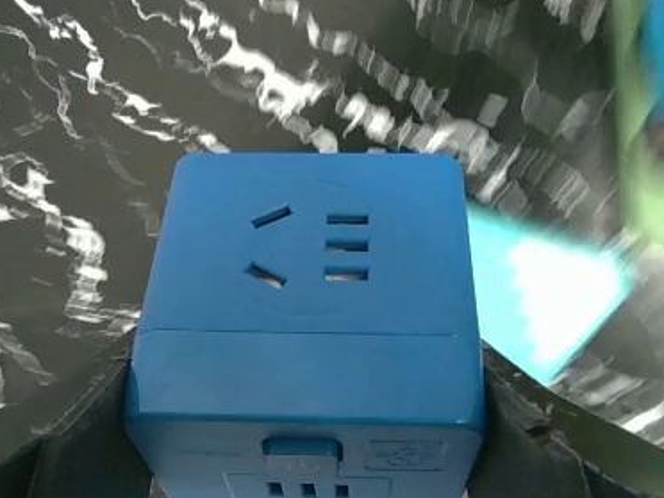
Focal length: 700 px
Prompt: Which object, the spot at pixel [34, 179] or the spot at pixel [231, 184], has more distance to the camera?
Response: the spot at pixel [34, 179]

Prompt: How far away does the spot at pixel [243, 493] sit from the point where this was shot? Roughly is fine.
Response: ~5 inches

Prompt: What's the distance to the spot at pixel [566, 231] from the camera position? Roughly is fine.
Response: ~14 inches

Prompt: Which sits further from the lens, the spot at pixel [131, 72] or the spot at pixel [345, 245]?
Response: the spot at pixel [131, 72]

